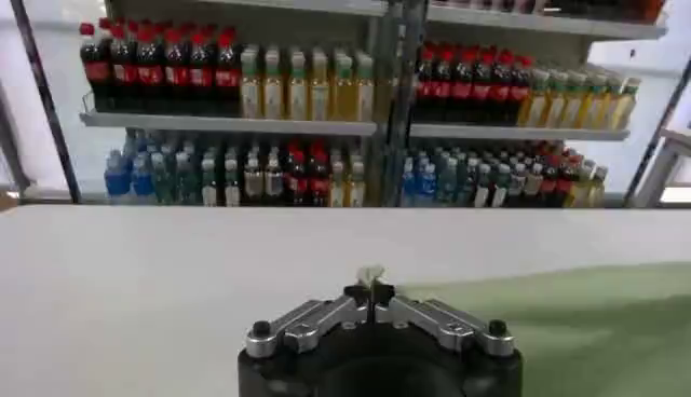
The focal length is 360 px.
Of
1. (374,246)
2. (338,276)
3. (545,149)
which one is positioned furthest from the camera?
(545,149)

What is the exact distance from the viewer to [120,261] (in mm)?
367

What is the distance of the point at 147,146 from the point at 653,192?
1.79 m

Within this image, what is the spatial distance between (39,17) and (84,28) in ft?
1.85

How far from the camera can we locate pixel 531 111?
1.25 metres

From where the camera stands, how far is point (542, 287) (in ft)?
1.23

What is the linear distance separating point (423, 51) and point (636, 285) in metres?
0.95

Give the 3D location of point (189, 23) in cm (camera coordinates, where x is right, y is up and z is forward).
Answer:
(-54.6, 62.6, 123.0)

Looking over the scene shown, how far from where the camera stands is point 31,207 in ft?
1.45

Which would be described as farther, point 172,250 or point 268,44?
point 268,44

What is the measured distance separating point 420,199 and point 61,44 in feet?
4.75

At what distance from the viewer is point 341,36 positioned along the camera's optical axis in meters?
1.33

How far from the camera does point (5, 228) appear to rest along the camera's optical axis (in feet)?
1.31

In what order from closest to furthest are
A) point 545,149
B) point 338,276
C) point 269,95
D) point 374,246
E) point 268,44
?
point 338,276, point 374,246, point 269,95, point 268,44, point 545,149

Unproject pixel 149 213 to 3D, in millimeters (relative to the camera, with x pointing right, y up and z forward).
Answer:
(-251, -13, 452)

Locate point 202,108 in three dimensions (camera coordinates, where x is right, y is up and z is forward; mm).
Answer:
(-441, 290, 1086)

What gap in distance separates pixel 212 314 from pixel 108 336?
79 mm

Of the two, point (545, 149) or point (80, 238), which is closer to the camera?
point (80, 238)

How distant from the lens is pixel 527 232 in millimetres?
491

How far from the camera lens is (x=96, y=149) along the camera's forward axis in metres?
1.42

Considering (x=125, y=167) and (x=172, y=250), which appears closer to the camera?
(x=172, y=250)

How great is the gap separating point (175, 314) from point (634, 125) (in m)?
2.63

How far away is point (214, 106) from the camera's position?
1.10 meters
